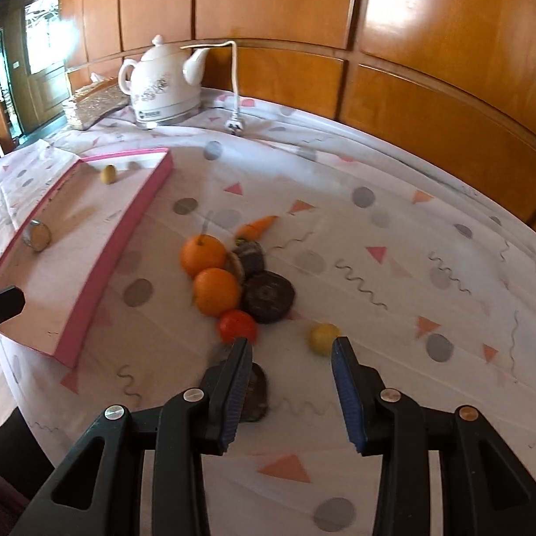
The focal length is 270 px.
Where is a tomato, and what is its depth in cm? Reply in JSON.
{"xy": [234, 323], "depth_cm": 19.3}
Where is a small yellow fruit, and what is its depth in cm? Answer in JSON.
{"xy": [322, 337], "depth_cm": 19.9}
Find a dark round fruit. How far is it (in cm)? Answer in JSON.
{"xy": [269, 293], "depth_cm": 21.4}
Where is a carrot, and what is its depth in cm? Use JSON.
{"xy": [249, 232], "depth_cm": 25.9}
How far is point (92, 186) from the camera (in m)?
0.31
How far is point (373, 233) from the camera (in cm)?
30.0
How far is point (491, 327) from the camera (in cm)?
23.5
